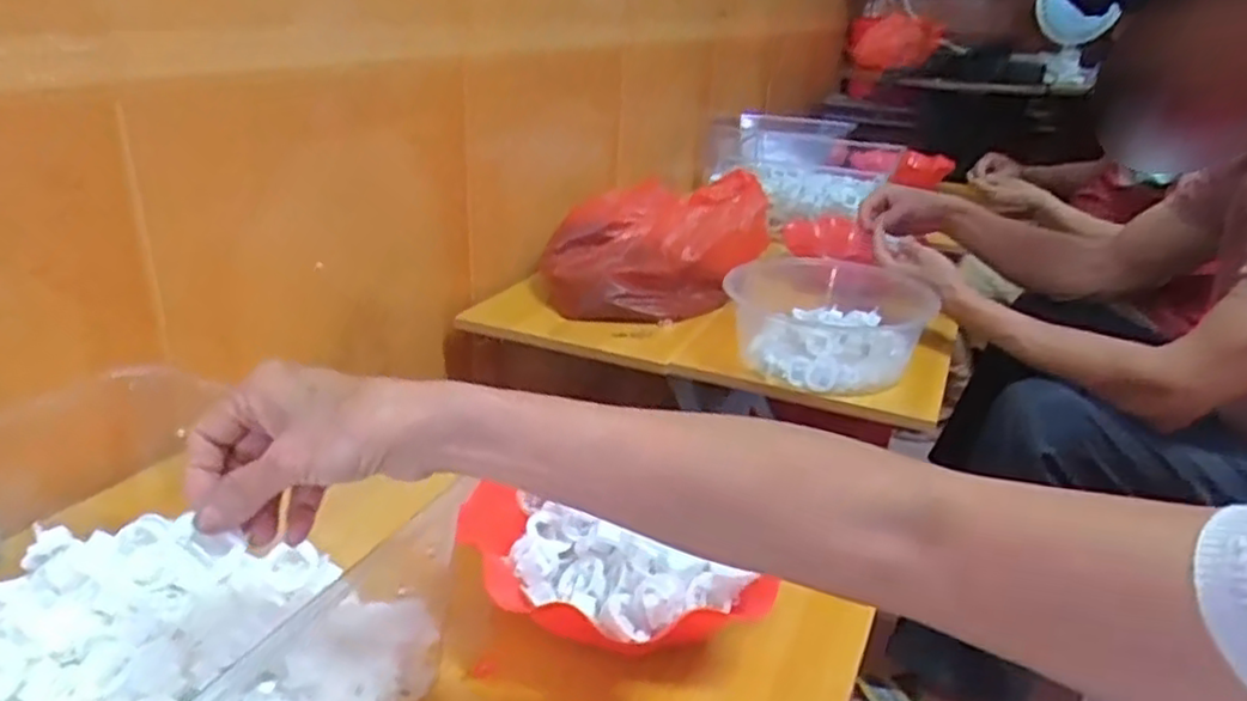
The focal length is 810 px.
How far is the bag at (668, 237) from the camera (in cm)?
108.3
